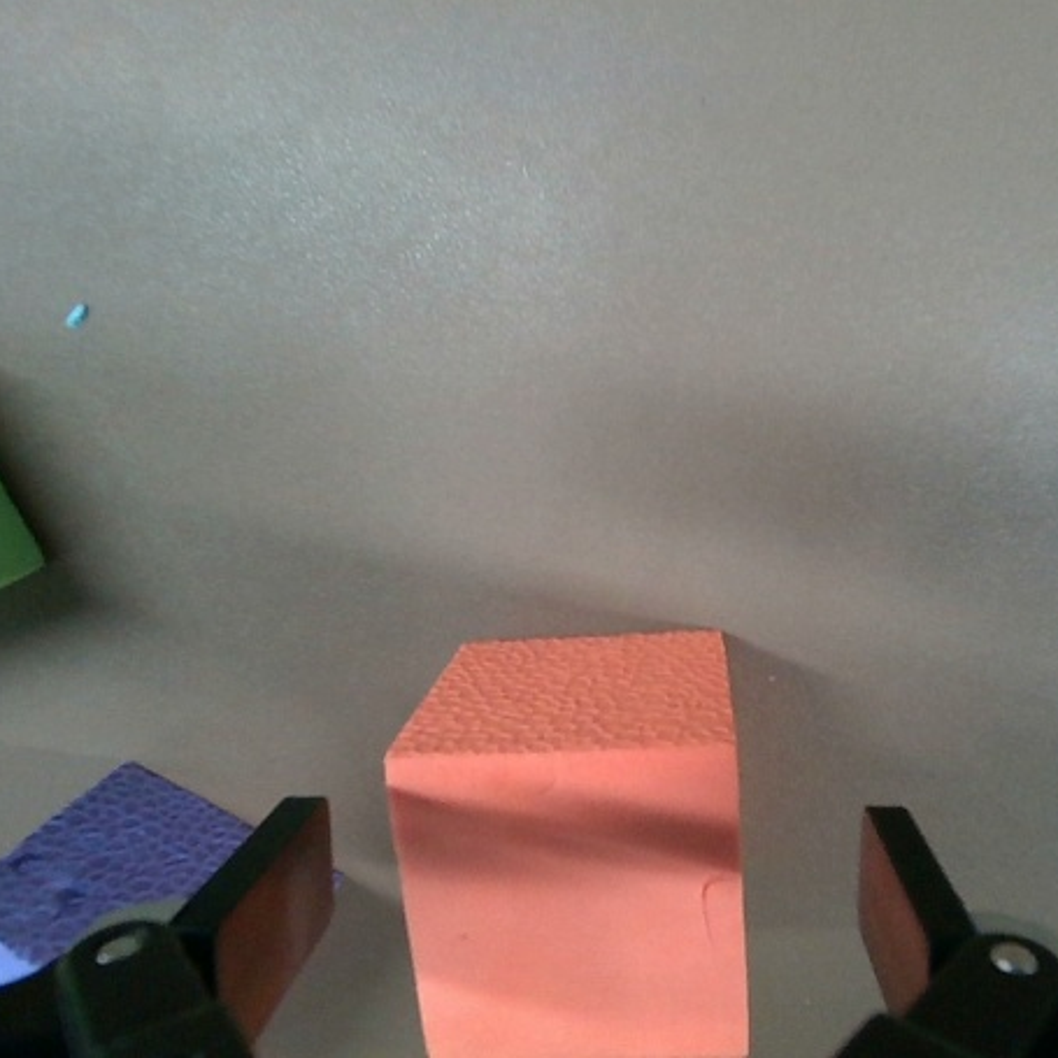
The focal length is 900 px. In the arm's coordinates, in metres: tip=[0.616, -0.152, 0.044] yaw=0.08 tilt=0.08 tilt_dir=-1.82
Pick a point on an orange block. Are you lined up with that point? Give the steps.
Orange block: at (566, 863)
Going straight down, the gripper lands at: (597, 850)
Error right in the picture ~ -0.003 m
Error up in the picture ~ 0.007 m
Picture right, in the arm's axes = (cos(yaw), sin(yaw)) = (cos(0.08), sin(0.08)) = (0.997, 0.080)
Picture up, in the arm's axes = (-sin(yaw), cos(yaw)) = (-0.080, 0.997)
Move = error right * picture right + error up * picture up = -0.003 * (0.997, 0.080) + 0.007 * (-0.080, 0.997) = (-0.004, 0.007) m
Goal = tip + move = (0.616, -0.152) + (-0.004, 0.007) = (0.612, -0.145) m
Length of the move = sqrt((-0.004)**2 + 0.007**2) = 0.008 m
Lined up (within 0.02 m)? 0.008 < 0.02, so yes
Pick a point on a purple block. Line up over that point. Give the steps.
Purple block: at (77, 863)
Going straight down, the gripper lands at: (597, 850)
Error right in the picture ~ -0.108 m
Error up in the picture ~ -0.011 m
Picture right, in the arm's axes = (cos(yaw), sin(yaw)) = (cos(0.08), sin(0.08)) = (0.997, 0.080)
Picture up, in the arm's axes = (-sin(yaw), cos(yaw)) = (-0.080, 0.997)
Move = error right * picture right + error up * picture up = -0.108 * (0.997, 0.080) + (-0.011) * (-0.080, 0.997) = (-0.107, -0.020) m
Goal = tip + move = (0.616, -0.152) + (-0.107, -0.020) = (0.509, -0.172) m
Length of the move = sqrt((-0.107)**2 + (-0.020)**2) = 0.109 m
Already lined up (within 0.02 m)? 0.109 >= 0.02, so no
